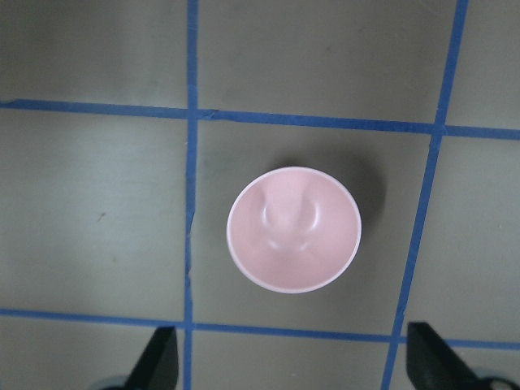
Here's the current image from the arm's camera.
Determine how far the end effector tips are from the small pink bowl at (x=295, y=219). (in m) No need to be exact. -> 0.23m
